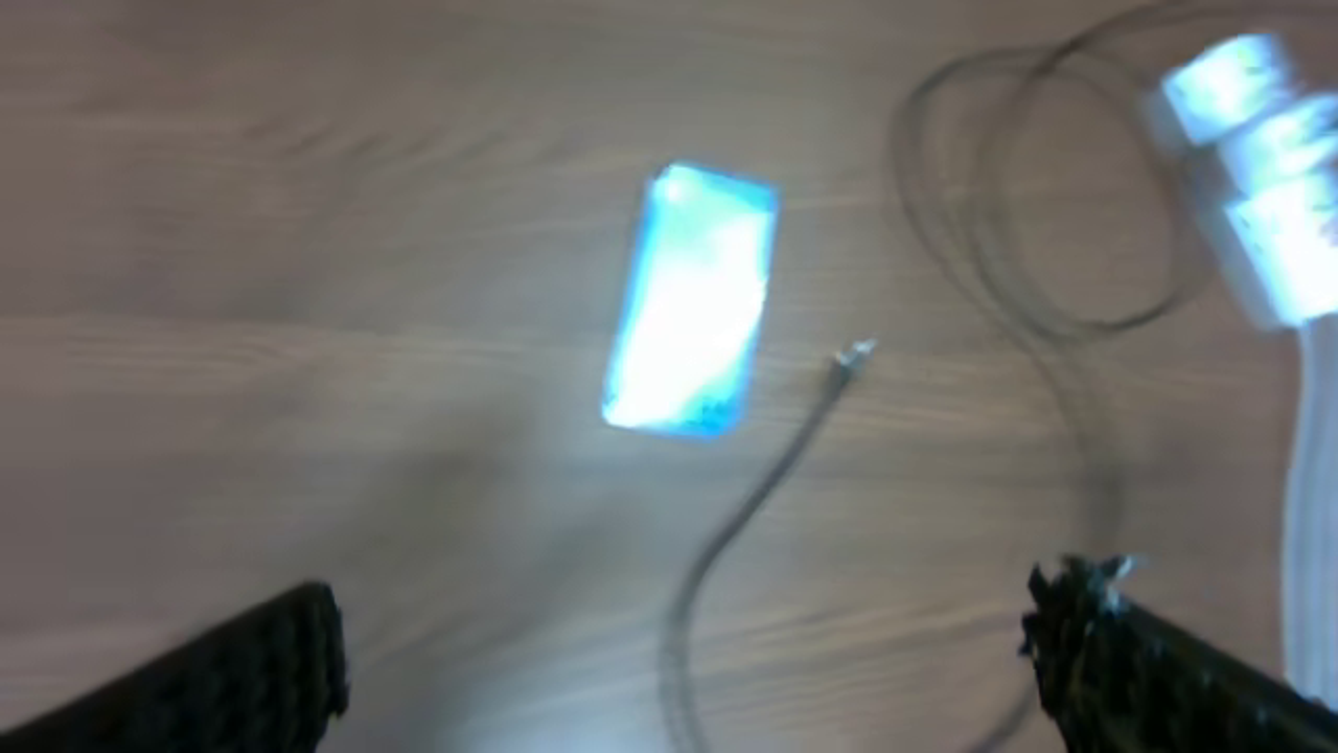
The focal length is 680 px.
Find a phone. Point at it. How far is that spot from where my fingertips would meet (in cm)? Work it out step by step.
Where the fingertips would meet: pixel (663, 618), depth ≈ 9.5 cm
Phone: pixel (680, 362), depth ≈ 41.8 cm
Forward = object depth − fingertip depth = 41.8 − 9.5 = 32.3 cm
Right of the fingertips ≈ 0.7 cm
Down from the fingertips ≈ -4.3 cm
Total distance = √(forward² + right² + down²) = √(32.3² + 0.7² + (-4.3)²) = 32.6 cm
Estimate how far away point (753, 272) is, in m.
0.437
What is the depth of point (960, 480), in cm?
45.6
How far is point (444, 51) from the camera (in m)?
0.416
